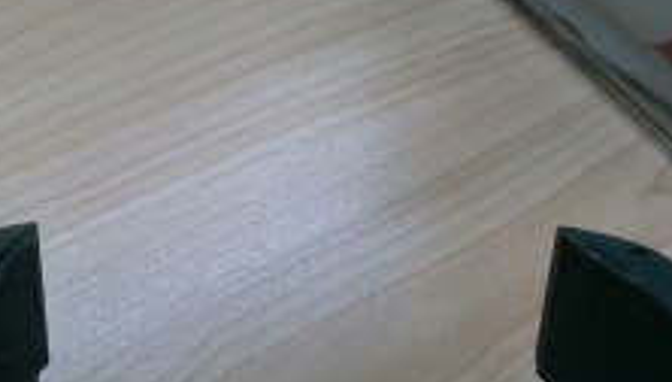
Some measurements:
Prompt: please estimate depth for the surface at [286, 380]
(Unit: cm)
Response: 12.7 cm

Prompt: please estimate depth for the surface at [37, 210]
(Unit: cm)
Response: 13.8 cm

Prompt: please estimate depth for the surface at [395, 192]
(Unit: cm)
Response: 15.5 cm

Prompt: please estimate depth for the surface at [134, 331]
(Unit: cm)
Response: 12.7 cm

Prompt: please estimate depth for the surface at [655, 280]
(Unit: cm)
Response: 8.1 cm

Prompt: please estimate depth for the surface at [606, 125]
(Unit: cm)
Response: 17.5 cm

